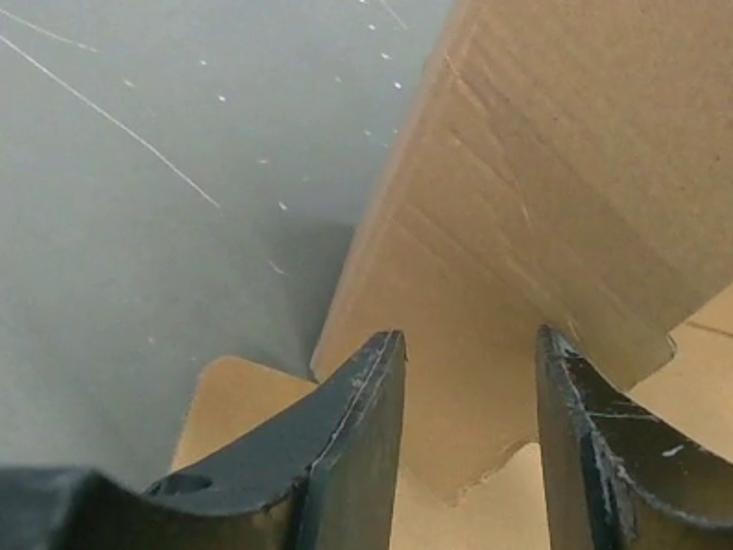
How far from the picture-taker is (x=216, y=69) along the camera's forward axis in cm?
27.5

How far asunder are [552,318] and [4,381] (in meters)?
0.16

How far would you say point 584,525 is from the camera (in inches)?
3.52

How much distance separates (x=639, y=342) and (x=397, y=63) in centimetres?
20.2

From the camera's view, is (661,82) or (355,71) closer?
(661,82)

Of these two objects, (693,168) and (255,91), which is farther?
(255,91)

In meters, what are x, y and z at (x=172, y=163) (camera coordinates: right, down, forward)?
(-0.065, -0.038, 0.255)

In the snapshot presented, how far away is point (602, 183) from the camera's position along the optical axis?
11.7 cm

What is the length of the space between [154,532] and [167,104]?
0.778 feet

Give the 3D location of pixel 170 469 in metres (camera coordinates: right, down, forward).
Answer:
(-0.054, 0.054, 0.212)

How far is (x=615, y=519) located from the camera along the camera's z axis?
7.1 cm

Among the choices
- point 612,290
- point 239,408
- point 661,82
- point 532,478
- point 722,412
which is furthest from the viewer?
point 722,412

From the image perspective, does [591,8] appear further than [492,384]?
No

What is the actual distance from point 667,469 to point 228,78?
238mm

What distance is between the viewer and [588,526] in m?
0.09

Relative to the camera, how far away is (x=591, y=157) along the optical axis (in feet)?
0.38

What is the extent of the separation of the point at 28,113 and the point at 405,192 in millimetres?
157

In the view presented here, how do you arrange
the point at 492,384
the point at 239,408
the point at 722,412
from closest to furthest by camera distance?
the point at 492,384 → the point at 239,408 → the point at 722,412

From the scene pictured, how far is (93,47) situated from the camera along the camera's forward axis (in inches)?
10.41

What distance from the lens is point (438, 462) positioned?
0.697ft

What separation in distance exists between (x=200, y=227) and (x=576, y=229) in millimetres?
153

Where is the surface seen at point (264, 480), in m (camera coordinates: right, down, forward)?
(-0.010, 0.021, 0.075)

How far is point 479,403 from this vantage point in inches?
7.05
